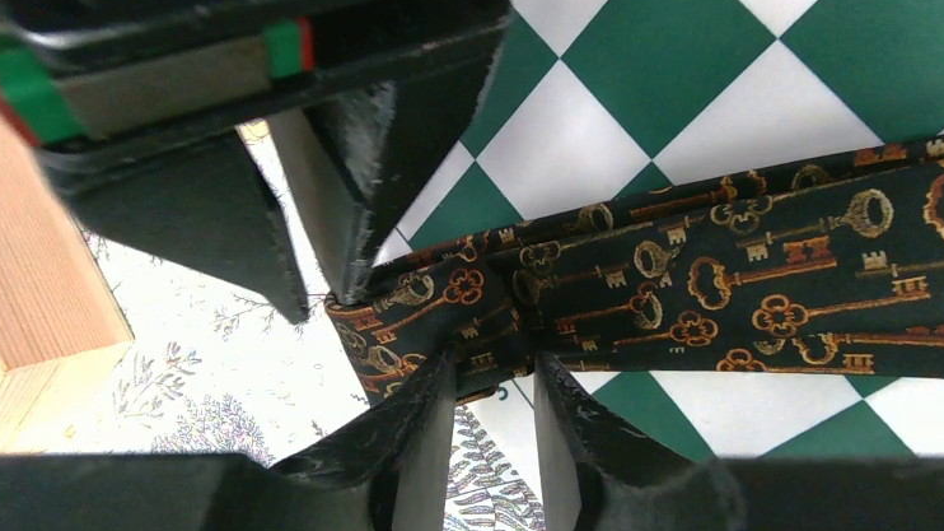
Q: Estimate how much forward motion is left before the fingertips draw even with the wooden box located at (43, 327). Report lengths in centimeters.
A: 6.9 centimeters
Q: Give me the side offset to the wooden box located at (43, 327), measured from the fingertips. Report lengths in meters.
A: left 0.213 meters
